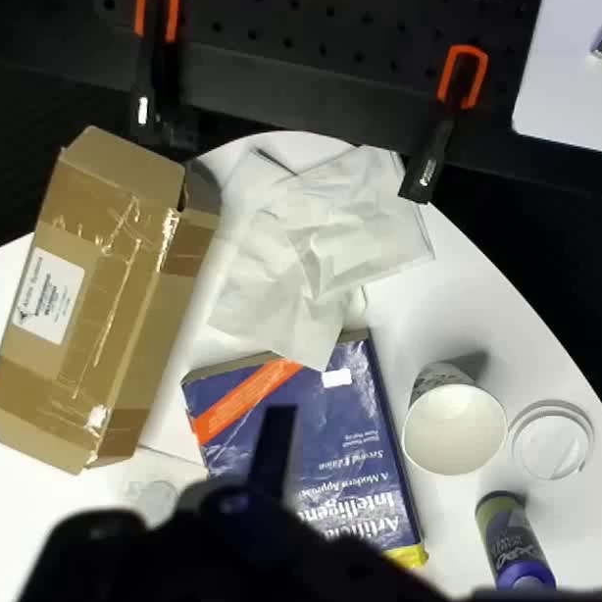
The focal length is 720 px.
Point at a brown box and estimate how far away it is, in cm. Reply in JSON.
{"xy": [125, 226], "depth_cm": 61.5}
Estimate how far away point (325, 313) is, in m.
0.66
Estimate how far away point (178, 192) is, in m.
0.61
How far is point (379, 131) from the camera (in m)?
0.60
